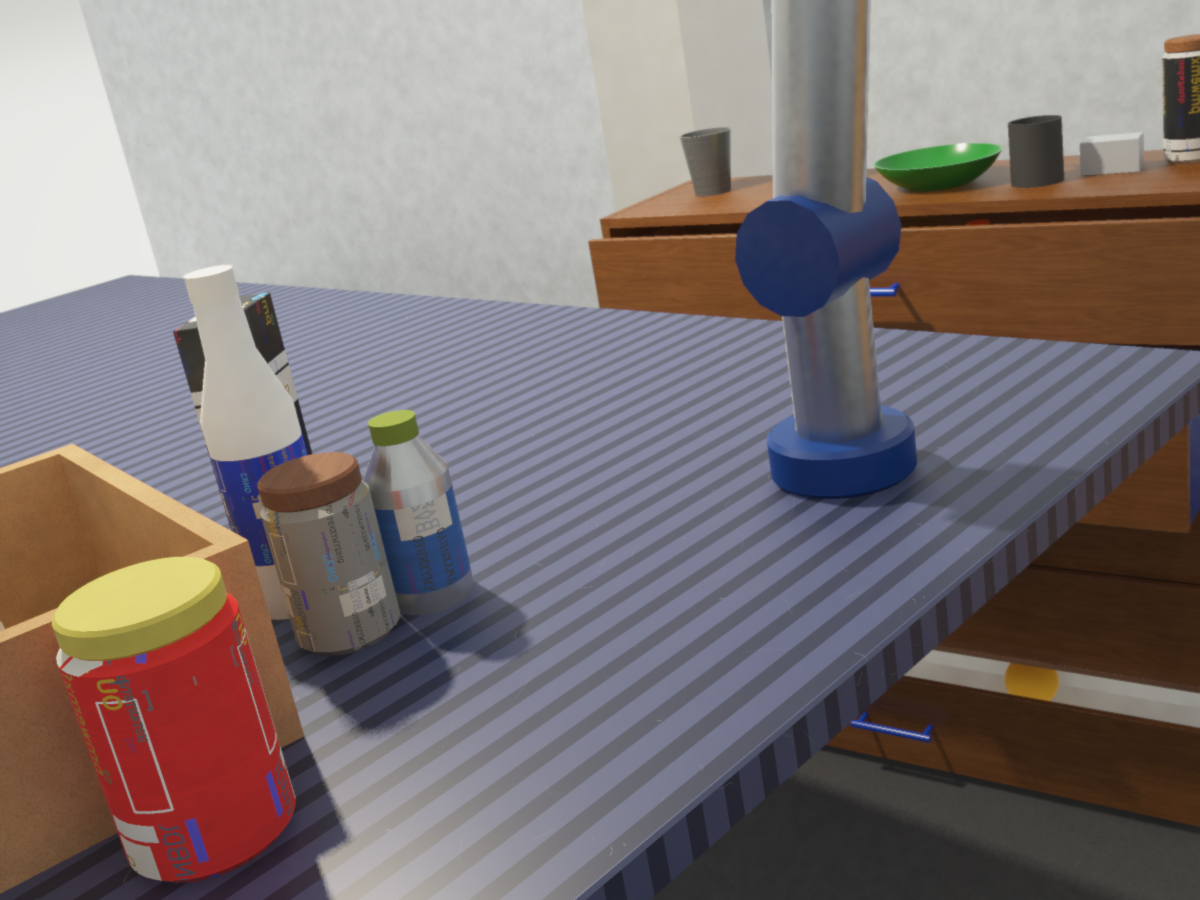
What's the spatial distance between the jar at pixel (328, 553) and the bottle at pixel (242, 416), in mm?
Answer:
approx. 113 mm
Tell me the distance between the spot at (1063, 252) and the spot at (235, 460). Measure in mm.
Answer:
approx. 1089 mm
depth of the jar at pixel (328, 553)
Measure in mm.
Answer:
approx. 757 mm
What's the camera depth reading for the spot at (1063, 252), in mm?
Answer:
approx. 1521 mm
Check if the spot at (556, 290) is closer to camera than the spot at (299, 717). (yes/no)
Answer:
no
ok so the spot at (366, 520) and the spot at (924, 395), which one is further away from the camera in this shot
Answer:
the spot at (924, 395)
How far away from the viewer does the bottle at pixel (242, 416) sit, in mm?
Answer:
approx. 800 mm
